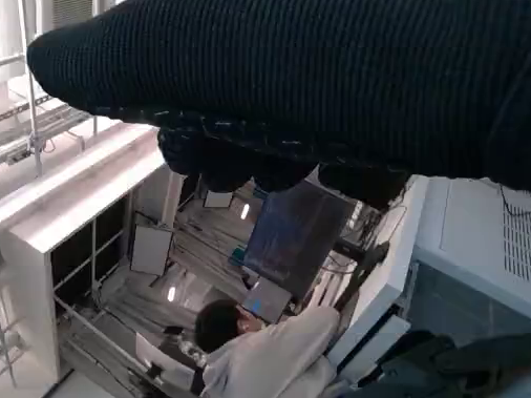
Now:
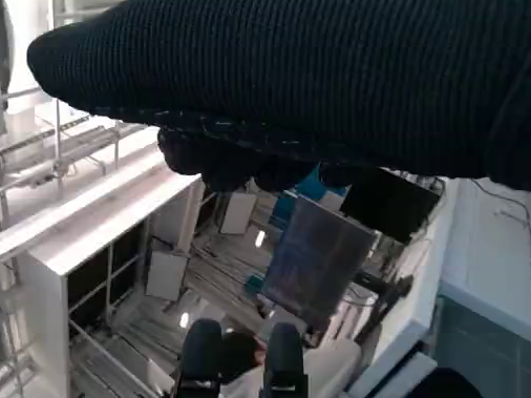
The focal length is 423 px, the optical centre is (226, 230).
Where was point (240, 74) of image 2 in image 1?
on the gripper
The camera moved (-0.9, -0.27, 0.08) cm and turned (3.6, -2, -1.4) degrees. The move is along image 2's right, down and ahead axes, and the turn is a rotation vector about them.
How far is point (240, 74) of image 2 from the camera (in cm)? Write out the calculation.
Match in image 1: it moves with the camera, so can't triangulate
Estimated depth ~ 7.1 cm
